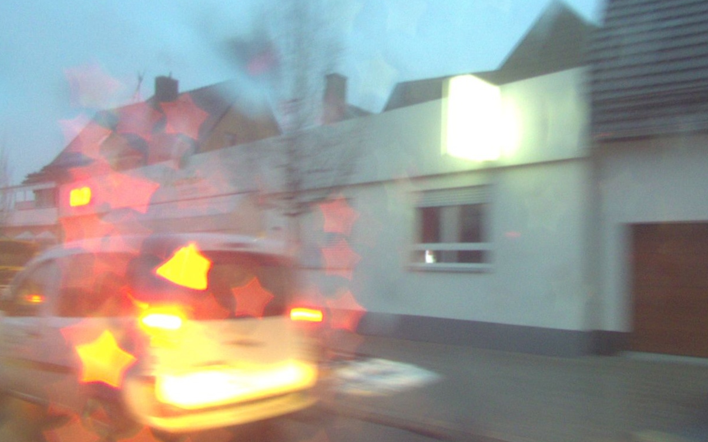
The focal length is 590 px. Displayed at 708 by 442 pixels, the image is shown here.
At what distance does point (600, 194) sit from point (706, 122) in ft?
5.91

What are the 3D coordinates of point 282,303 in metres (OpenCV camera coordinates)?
(-0.63, 0.71, 5.18)

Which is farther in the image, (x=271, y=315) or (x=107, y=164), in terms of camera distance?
(x=107, y=164)

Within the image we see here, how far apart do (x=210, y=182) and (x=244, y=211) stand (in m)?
2.70

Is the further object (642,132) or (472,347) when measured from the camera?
(472,347)

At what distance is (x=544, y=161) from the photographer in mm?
10036

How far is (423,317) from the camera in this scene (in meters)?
11.6

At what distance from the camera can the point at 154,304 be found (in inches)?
169

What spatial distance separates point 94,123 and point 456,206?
40.0 metres

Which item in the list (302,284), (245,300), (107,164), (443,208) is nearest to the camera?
(245,300)

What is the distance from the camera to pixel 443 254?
37.6ft

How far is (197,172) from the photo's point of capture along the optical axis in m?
18.1

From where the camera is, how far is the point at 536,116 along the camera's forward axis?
1009 centimetres

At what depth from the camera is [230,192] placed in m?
16.8

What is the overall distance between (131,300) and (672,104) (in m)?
8.21

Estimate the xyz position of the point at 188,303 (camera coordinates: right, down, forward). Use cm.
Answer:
(-121, 60, 433)

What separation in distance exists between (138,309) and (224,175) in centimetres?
1272

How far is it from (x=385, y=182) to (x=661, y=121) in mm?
5568

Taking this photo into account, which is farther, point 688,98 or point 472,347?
point 472,347

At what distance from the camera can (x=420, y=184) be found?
11.9 m

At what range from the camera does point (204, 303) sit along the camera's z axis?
443 centimetres

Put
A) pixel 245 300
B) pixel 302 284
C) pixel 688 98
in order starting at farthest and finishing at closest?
pixel 688 98 > pixel 302 284 > pixel 245 300

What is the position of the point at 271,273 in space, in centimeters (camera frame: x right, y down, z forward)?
(-72, 45, 516)
